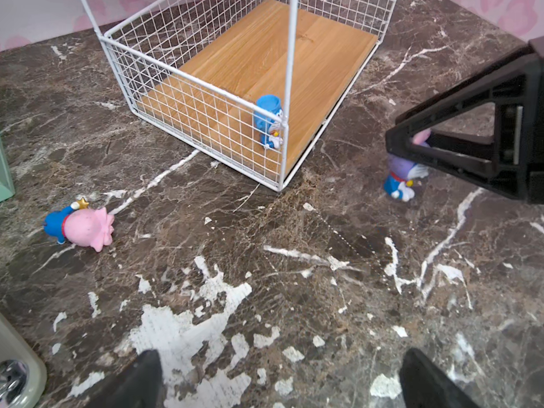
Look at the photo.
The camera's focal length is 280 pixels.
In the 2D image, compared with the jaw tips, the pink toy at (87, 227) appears higher.
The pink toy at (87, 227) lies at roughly 8.7 inches from the camera.
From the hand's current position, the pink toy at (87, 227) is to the left.
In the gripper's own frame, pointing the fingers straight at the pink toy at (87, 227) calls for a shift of 6.0 inches to the left and 1.0 inches down.
